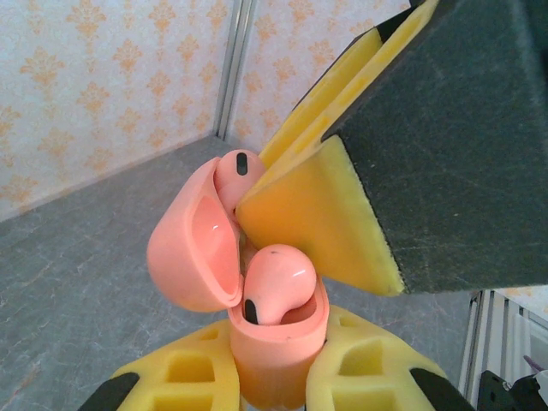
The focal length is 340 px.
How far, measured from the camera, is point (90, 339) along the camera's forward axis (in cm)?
42.9

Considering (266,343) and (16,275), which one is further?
(16,275)

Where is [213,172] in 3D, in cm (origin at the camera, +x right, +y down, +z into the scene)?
(-1.5, -0.9, 9.1)

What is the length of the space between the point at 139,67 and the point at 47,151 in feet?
0.704

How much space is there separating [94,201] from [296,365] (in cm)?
62.9

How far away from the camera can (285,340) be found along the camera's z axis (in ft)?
0.209

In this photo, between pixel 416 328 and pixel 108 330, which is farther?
pixel 416 328

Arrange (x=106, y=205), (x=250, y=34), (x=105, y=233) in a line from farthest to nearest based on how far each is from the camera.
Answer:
(x=250, y=34) → (x=106, y=205) → (x=105, y=233)

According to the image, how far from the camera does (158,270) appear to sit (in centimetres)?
6.5

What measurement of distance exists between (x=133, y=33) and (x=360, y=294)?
0.598 meters

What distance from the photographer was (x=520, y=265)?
62mm

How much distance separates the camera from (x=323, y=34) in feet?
2.202

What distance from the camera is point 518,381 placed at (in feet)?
1.334

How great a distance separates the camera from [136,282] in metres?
0.507

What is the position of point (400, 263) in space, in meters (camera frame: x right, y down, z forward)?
(0.025, 0.011, 0.065)

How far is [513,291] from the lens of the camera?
68.4 cm

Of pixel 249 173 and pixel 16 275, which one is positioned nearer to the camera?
pixel 249 173

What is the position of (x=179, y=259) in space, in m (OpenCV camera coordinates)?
(-0.016, 0.010, 0.061)

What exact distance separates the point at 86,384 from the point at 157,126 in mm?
510

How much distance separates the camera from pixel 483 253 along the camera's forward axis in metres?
0.062

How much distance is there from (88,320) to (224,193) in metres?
0.454

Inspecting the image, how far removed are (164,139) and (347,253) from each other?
0.761 metres

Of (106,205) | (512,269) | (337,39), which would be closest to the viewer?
(512,269)
